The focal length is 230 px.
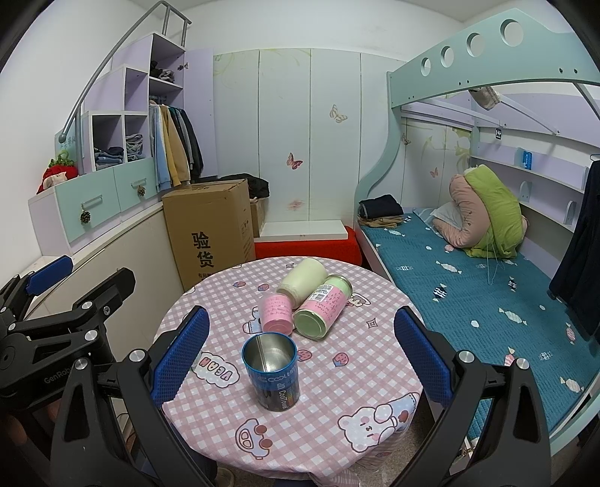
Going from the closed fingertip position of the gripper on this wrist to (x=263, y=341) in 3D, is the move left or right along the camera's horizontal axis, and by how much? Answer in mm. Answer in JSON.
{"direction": "left", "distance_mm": 47}

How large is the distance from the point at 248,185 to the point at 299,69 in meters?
1.00

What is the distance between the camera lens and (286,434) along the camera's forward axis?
0.758ft

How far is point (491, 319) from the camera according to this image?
684mm

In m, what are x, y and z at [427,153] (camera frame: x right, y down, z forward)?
(1.071, -0.761, 1.635)

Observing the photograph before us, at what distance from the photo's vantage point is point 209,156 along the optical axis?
1.60 meters

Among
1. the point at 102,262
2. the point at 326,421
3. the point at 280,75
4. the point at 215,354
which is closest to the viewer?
the point at 326,421

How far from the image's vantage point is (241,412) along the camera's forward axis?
0.26 metres

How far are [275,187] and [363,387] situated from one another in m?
1.66

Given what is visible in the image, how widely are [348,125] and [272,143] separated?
23.67 inches

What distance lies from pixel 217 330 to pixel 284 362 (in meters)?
0.22

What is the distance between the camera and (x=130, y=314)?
817 millimetres

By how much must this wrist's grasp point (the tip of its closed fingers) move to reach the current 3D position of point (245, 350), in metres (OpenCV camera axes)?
(-0.066, 0.091, 0.122)

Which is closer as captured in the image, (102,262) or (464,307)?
(102,262)

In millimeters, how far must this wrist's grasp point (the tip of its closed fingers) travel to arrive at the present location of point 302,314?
272

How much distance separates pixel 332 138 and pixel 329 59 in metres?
0.67

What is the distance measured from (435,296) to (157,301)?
54.64 inches

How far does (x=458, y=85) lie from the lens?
2.161ft

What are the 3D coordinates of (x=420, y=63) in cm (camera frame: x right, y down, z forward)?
(69.2, -104.2, 89.1)

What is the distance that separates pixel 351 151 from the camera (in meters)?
1.67

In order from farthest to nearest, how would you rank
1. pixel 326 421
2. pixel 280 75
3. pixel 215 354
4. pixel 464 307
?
pixel 280 75
pixel 464 307
pixel 215 354
pixel 326 421

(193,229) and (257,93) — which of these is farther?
(257,93)

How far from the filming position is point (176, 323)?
16.84 inches

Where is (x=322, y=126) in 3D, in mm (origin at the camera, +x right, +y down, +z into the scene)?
(168, -884, 1592)

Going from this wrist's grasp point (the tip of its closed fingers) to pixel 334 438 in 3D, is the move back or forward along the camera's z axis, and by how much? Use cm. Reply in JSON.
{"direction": "forward", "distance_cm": 9.2}

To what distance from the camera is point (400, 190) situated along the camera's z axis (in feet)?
5.84

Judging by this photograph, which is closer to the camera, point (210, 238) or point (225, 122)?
point (210, 238)
